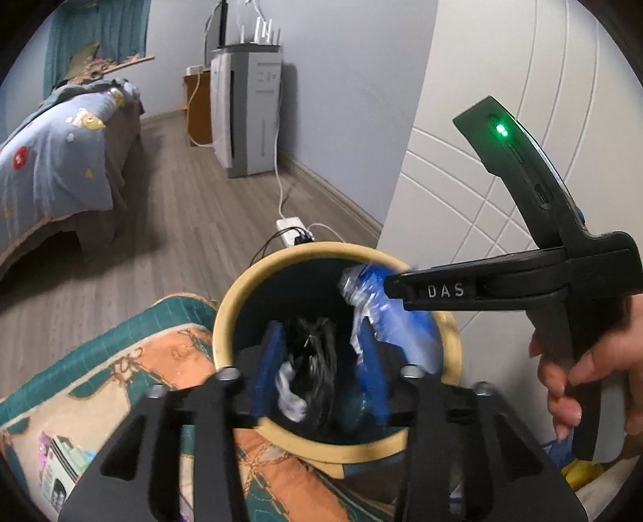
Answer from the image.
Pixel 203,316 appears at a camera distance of 28 centimeters.
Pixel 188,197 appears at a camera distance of 87 centimeters.
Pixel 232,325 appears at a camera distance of 23 centimeters.
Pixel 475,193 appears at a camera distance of 30 centimeters.
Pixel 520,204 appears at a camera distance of 8 centimeters.
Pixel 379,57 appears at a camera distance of 47 centimeters.
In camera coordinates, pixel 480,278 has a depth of 9 centimeters.
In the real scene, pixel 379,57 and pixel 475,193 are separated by 48 centimeters, point to point.
